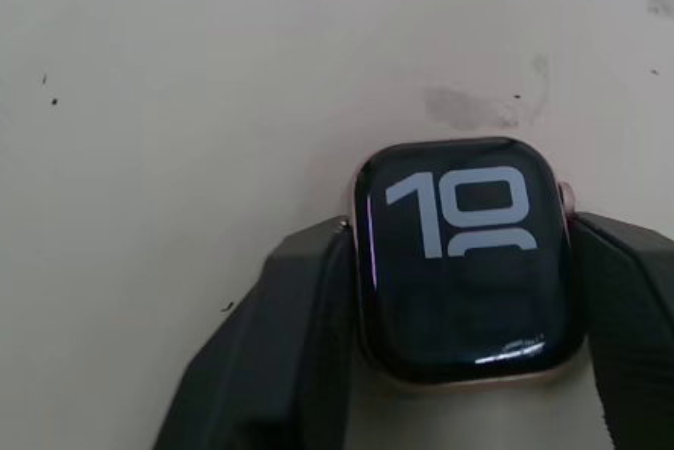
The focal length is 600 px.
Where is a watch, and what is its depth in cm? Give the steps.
Pixel: (466, 295)
Edge pixels: (453, 140), (476, 381)
Size in the image = √((476 − 453)² + (381 − 140)²) = 242 px
Actual size ≈ 3.8 cm
Distance from the camera = focal length × actual size ÷ size in the image = 600 × 3.8 ÷ 242 = 9.4 cm
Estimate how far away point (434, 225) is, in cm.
9.3
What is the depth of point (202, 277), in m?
0.106
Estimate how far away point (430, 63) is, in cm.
12.5
